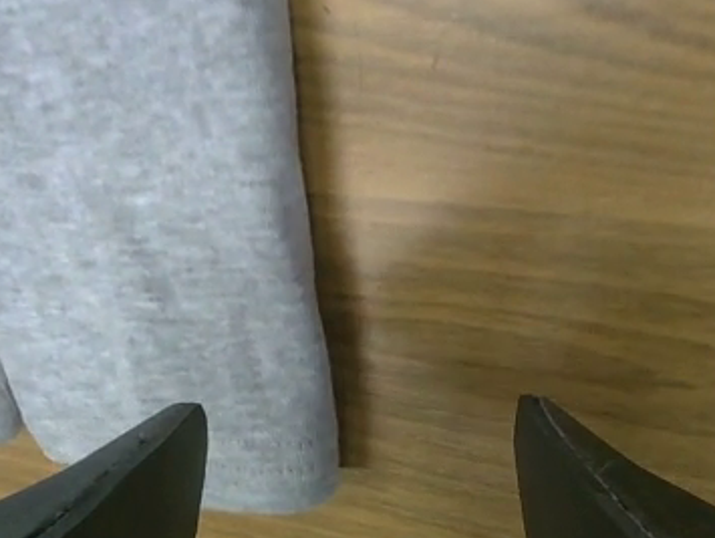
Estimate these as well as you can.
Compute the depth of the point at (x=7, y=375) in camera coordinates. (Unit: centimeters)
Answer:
Approx. 22.7 cm.
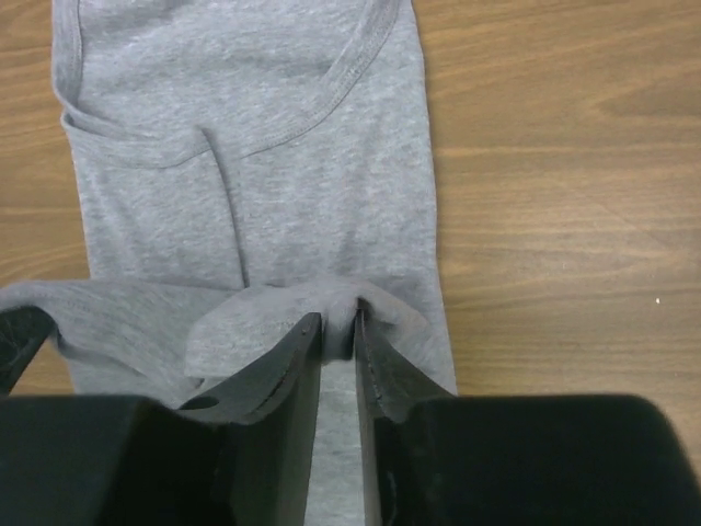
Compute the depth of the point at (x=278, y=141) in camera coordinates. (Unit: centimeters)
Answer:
Approx. 23.3 cm.
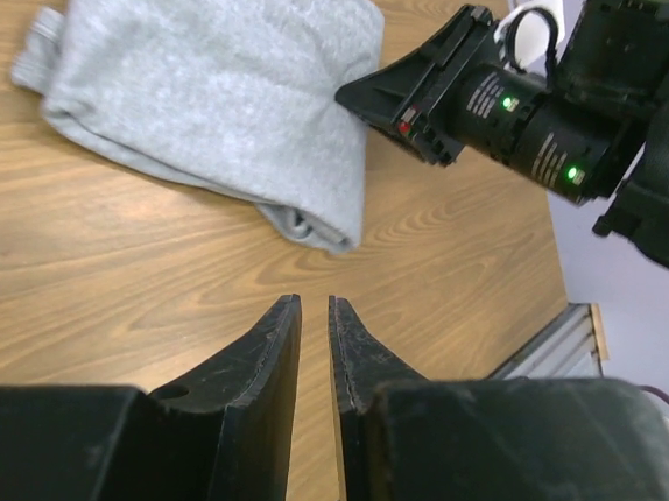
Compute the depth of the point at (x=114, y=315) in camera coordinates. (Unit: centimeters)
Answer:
Approx. 25.9 cm.
